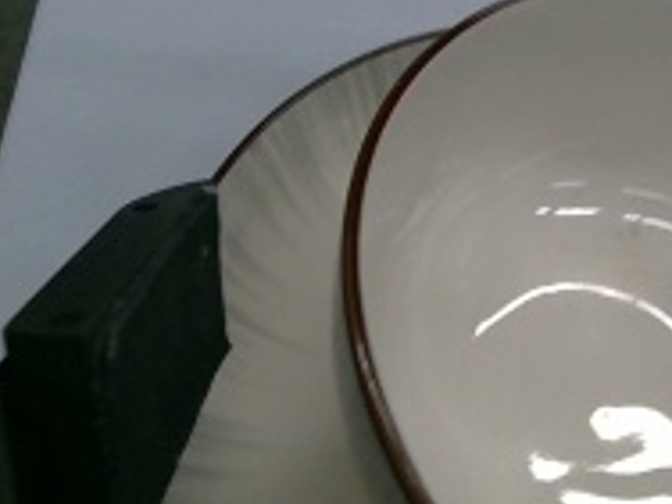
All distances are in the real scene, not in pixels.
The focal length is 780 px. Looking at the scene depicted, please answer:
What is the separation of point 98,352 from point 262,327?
3.33 inches

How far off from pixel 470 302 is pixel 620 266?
0.118 ft

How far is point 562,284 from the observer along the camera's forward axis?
165 mm

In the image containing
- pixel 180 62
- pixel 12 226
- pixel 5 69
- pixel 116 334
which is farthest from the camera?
pixel 5 69

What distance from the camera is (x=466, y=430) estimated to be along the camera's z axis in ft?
0.511

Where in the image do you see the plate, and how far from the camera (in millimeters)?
(273, 402), 148 millimeters

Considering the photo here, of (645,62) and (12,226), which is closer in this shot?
(645,62)

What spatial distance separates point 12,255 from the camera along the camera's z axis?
17.0 cm

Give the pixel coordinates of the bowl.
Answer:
[648, 330]

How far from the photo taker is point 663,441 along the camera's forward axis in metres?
0.160

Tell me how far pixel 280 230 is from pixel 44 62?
8.2cm

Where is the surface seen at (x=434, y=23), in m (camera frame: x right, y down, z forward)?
(0.028, -0.064, 0.213)

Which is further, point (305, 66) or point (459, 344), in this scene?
point (305, 66)

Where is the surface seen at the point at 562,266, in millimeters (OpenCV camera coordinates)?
(49, 3, 165)

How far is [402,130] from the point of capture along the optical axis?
0.115 m

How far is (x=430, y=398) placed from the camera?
15.7 centimetres

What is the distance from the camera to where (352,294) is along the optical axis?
0.312 feet

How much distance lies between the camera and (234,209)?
147 mm
